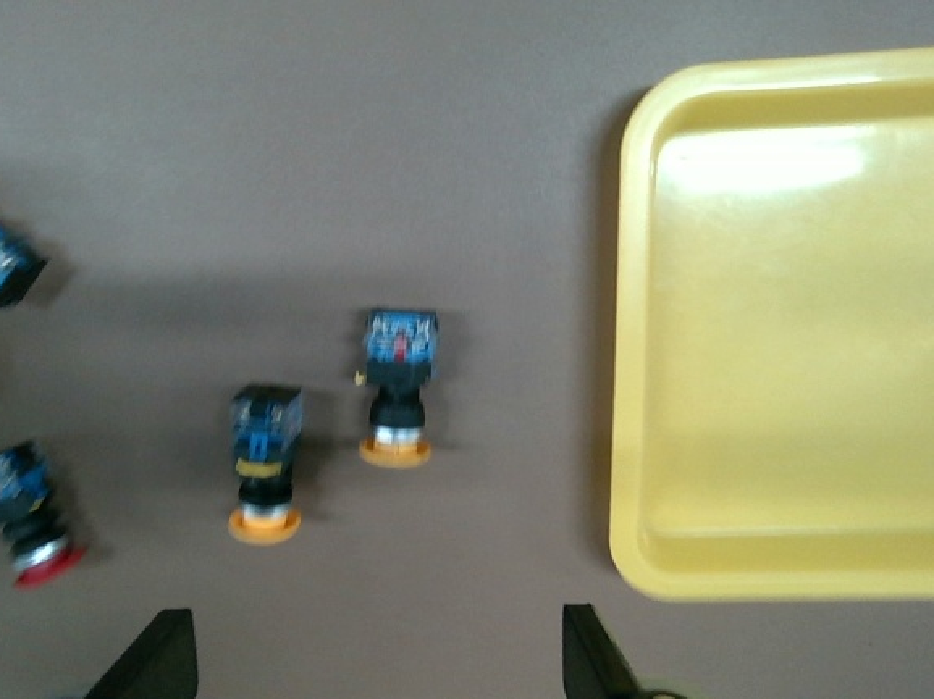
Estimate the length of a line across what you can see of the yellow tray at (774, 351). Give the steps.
True size ≈ 26.3 cm
Edges: (772, 60), (772, 596)
Size in pixels = 596 - 60 = 536 px
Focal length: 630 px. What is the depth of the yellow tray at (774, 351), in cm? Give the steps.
Distance = focal length * true size / size in pixels = 630 * 26.3 / 536 = 30.9 cm
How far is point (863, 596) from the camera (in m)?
0.328
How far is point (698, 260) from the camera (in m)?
0.316
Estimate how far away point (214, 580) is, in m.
0.384
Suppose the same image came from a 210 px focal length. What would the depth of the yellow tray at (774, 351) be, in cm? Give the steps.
Distance = focal length * true size / size in pixels = 210 * 26.3 / 536 = 10.3 cm
